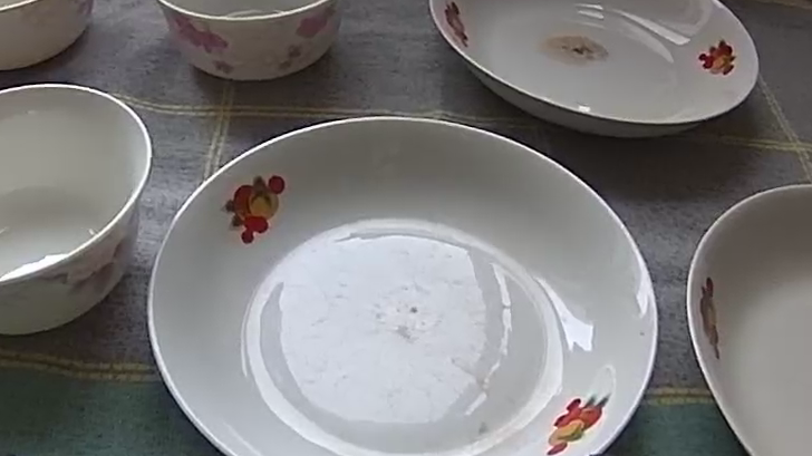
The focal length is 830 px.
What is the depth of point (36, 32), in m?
0.407
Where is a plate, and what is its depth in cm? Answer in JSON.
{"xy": [402, 317], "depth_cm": 31.0}
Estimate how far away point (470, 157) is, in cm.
33.9
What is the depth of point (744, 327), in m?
0.297
